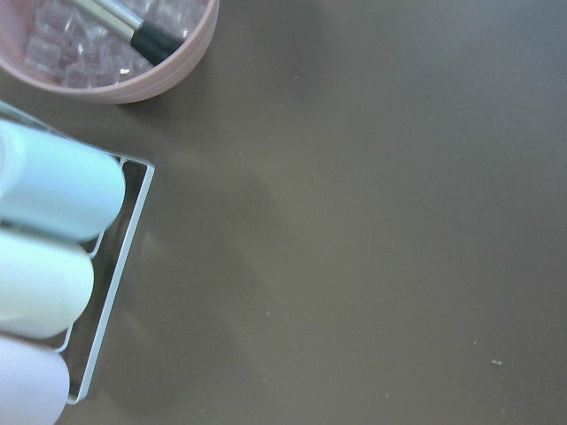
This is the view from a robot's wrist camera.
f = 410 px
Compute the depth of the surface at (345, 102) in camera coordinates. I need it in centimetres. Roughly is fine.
40 cm.

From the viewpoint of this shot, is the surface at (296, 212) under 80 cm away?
Yes.

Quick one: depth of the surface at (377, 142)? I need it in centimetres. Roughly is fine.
39 cm.

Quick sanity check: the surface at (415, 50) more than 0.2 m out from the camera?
Yes.

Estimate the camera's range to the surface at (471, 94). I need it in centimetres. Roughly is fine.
39 cm.

